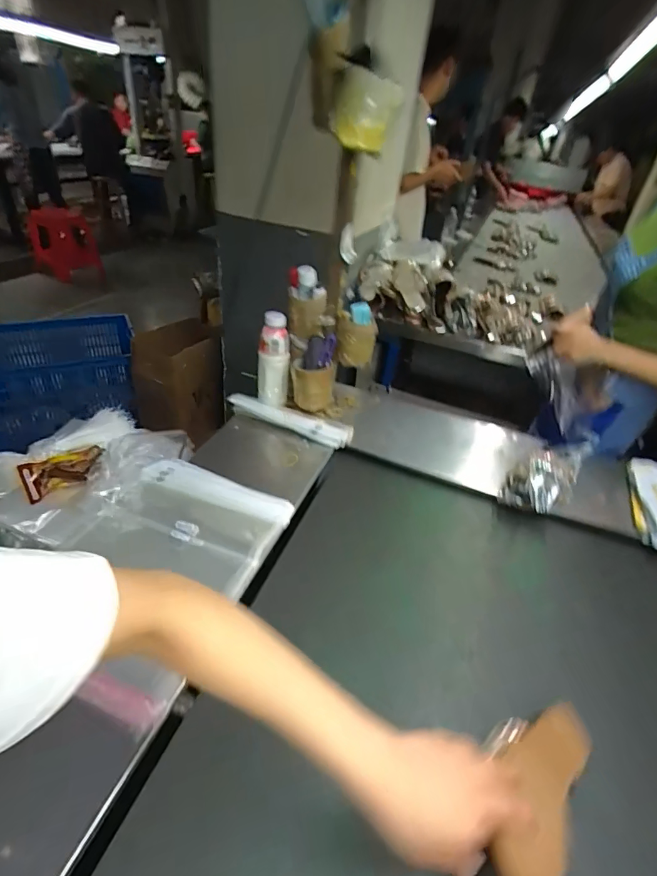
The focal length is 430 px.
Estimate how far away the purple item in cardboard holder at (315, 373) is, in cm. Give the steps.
Opposite edges: (314, 335), (313, 413)
Physical size ≈ 16.5 cm
Apparent size = √((314 - 313)² + (413 - 335)²) = 78 px
Distance from the camera = focal length × physical size / apparent size = 430 × 16.5 / 78 = 91.0 cm
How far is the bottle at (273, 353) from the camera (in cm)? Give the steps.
Opposite edges: (273, 310), (273, 406)
Physical size ≈ 20.4 cm
Apparent size = 406 - 310 = 96 px
Distance from the camera = focal length × physical size / apparent size = 430 × 20.4 / 96 = 91.4 cm
